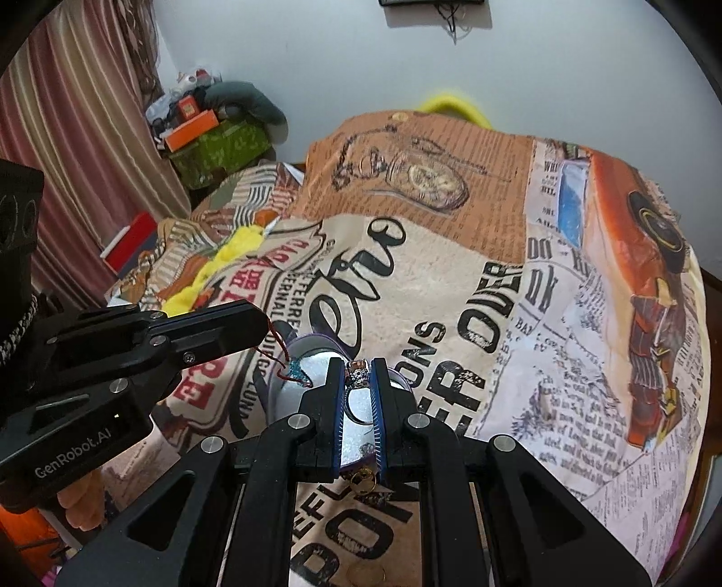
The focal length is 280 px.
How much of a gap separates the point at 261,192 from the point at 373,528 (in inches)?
36.66

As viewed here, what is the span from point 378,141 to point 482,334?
0.362 meters

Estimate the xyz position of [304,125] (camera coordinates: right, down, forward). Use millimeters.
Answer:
(-260, -949, 1301)

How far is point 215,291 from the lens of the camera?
0.911 ft

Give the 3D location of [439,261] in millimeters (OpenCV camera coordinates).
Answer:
(86, -37, 264)

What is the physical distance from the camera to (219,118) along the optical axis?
1.077 meters

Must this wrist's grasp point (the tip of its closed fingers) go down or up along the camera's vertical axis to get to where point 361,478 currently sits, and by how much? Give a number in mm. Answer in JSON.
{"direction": "down", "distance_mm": 88}

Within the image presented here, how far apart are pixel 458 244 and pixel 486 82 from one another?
101.1 cm

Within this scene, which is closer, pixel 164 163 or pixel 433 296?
pixel 433 296

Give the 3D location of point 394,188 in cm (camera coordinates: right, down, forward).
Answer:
(6.1, -15.9, 37.6)

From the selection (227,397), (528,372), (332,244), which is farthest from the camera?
(332,244)

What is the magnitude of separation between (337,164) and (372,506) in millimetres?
452

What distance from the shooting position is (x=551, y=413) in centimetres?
14.8

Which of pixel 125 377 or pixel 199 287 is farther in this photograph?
pixel 199 287

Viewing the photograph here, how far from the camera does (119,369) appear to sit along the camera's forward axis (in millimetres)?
66

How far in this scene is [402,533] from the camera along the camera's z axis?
0.116 meters

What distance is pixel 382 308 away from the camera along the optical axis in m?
0.228

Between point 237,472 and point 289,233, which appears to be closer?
point 237,472

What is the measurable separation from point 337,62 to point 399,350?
4.385ft

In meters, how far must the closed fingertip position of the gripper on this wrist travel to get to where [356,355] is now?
0.087

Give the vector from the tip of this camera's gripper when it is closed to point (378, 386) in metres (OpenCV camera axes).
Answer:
(0.009, -0.004, -0.031)

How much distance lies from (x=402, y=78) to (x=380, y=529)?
52.91 inches

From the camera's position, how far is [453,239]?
0.949ft

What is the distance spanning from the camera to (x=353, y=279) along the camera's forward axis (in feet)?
0.871

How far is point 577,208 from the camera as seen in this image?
339 millimetres

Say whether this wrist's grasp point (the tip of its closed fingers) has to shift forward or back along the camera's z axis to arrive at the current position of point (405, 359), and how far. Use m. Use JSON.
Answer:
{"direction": "forward", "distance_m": 0.077}

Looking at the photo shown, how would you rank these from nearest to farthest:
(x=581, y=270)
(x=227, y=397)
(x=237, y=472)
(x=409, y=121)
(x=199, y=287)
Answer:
(x=237, y=472) → (x=227, y=397) → (x=581, y=270) → (x=199, y=287) → (x=409, y=121)
